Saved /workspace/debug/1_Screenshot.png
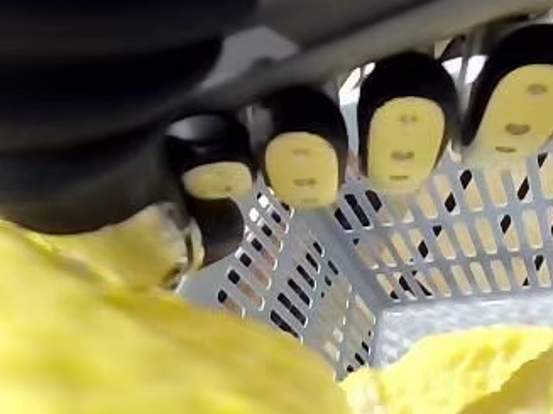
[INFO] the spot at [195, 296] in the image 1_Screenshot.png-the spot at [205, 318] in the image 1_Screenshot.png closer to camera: spot at [205, 318] in the image 1_Screenshot.png
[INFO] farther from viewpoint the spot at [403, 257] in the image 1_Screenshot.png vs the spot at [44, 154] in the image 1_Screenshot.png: spot at [403, 257] in the image 1_Screenshot.png
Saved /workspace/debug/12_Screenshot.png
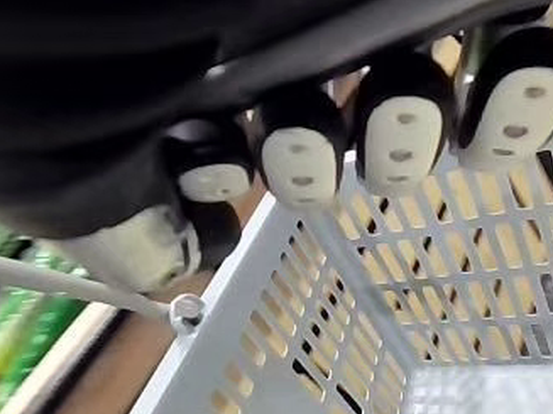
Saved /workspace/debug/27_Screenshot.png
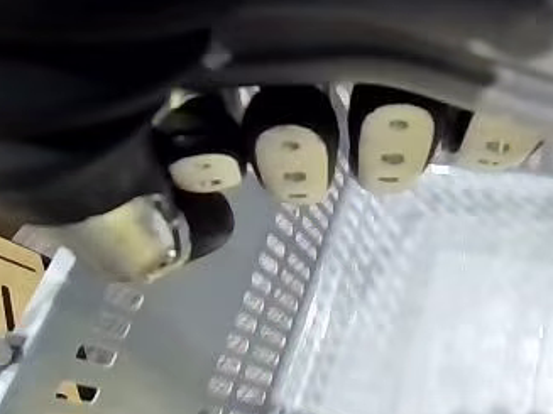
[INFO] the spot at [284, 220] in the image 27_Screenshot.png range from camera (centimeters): 35.5
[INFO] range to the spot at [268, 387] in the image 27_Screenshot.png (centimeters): 35.9
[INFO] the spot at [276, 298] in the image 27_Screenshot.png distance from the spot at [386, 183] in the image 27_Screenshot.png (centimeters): 26.1
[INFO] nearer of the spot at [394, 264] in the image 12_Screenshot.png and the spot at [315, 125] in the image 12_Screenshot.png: spot at [315, 125] in the image 12_Screenshot.png
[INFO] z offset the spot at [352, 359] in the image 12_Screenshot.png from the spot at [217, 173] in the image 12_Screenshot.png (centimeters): 24.0
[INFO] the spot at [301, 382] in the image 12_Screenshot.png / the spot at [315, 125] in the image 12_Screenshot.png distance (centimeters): 22.4
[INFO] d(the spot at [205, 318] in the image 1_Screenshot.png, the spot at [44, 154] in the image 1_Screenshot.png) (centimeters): 6.1
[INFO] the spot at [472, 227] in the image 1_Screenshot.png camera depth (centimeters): 31.8
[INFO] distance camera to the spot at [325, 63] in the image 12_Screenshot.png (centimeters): 7.6
